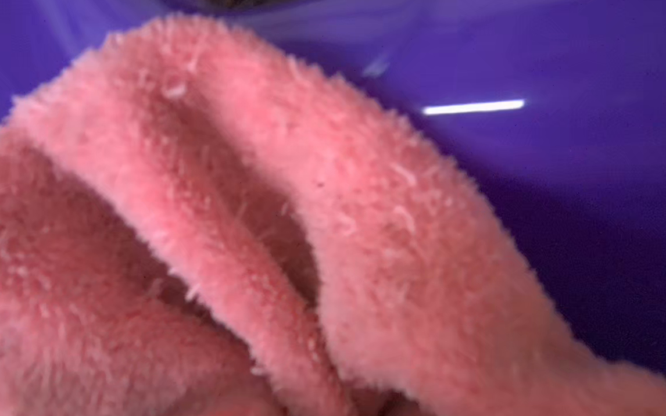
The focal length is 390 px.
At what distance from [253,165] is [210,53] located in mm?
17

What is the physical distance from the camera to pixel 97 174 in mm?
58

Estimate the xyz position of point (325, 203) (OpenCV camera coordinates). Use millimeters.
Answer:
(-1, -1, 62)

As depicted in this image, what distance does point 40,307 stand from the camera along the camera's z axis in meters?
0.056

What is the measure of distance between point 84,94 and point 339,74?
0.040 meters

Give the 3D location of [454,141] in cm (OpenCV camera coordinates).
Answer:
(1.9, -1.0, 6.3)

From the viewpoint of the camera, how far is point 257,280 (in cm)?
6.3

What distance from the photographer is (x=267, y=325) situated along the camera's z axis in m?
0.064

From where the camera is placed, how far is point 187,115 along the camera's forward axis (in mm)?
60

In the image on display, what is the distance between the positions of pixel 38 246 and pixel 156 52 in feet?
0.110

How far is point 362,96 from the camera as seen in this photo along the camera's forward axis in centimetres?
6.2

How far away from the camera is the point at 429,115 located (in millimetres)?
62

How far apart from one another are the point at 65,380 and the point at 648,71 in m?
0.093

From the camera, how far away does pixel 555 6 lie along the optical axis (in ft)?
0.189

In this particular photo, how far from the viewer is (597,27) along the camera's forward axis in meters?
0.056

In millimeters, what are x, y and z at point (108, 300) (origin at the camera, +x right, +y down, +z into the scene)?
(-36, 14, 60)

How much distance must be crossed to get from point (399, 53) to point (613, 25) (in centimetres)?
2.8
